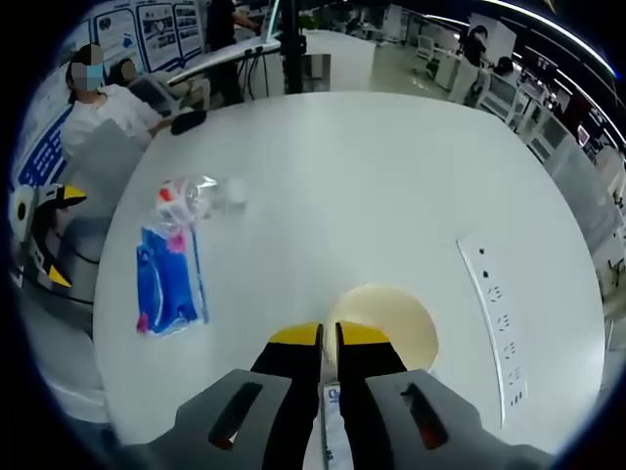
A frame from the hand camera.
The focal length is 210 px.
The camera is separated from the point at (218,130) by 36.0 centimeters.
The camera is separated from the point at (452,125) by 39.7 centimeters.
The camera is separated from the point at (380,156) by 30.7 centimeters.
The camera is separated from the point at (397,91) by 238.3 centimeters.
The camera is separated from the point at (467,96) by 214.0 centimeters.
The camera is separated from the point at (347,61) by 136.5 centimeters.
